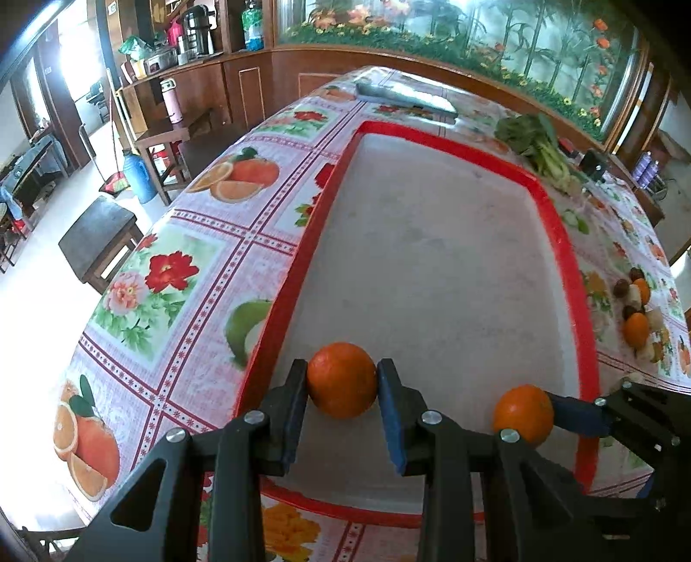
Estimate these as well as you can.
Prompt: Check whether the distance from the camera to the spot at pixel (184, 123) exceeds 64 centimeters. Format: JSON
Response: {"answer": true}

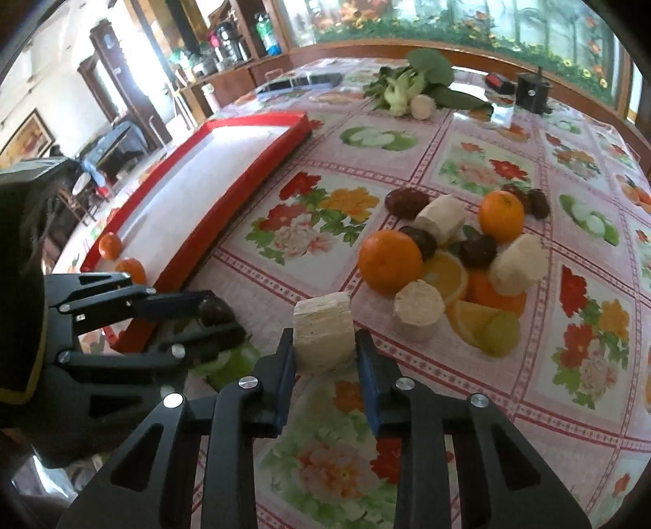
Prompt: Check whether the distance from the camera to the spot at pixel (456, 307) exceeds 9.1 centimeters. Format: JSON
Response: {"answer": true}

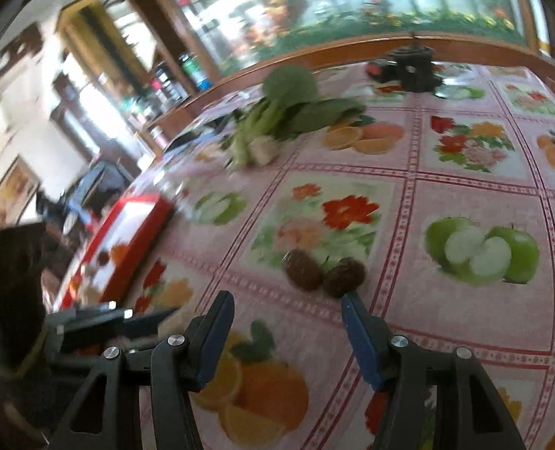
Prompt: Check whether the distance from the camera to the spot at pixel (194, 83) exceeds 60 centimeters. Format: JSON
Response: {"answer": true}

